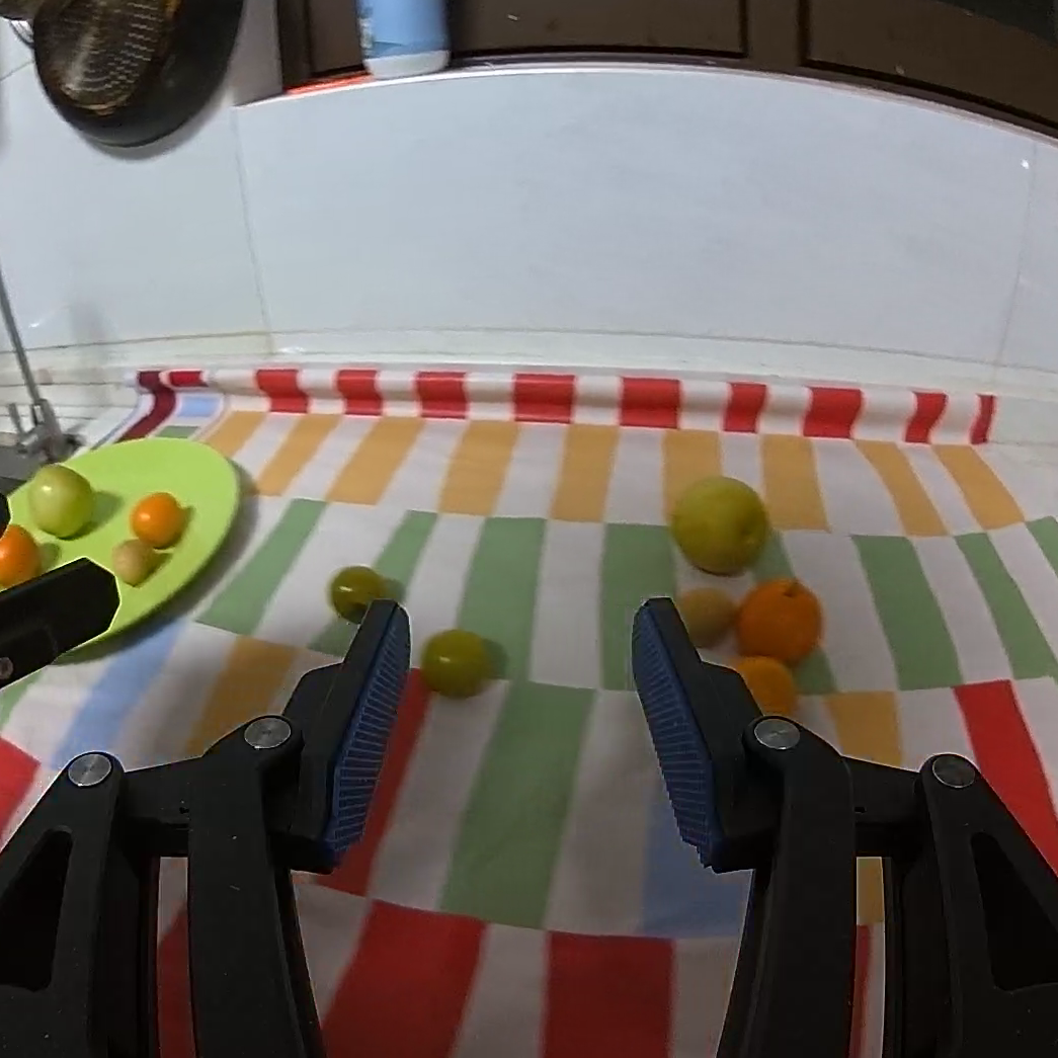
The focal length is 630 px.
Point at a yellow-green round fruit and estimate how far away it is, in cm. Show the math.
Position in the image: (722, 524)
Edge pixels: (693, 564), (746, 485)
Apparent span = √((746 - 693)² + (564 - 485)²) = 95 px
Real span ≈ 4.7 cm
Depth = focal length × real span / apparent span = 630 × 4.7 / 95 = 31.2 cm
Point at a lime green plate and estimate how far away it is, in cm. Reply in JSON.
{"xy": [132, 469], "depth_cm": 40.0}
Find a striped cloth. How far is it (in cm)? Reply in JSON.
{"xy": [519, 908], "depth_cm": 17.1}
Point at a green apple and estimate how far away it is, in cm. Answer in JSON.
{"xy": [58, 497], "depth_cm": 32.2}
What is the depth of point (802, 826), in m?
0.056
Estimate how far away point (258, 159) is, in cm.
40.0
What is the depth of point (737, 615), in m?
0.263
